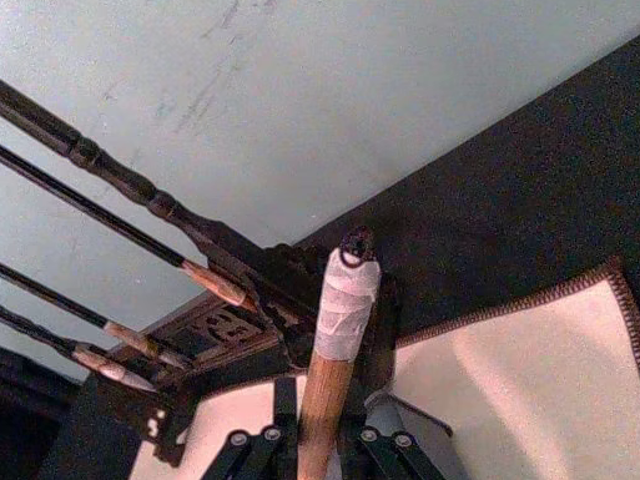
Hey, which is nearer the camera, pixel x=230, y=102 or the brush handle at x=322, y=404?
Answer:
the brush handle at x=322, y=404
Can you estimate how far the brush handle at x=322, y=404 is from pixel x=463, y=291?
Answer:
16.1 cm
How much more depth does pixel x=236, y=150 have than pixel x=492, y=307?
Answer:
15.7 cm
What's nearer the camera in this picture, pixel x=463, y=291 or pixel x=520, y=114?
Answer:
pixel x=463, y=291
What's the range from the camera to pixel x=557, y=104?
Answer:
30.2 cm
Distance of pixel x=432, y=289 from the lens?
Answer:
30.1 cm
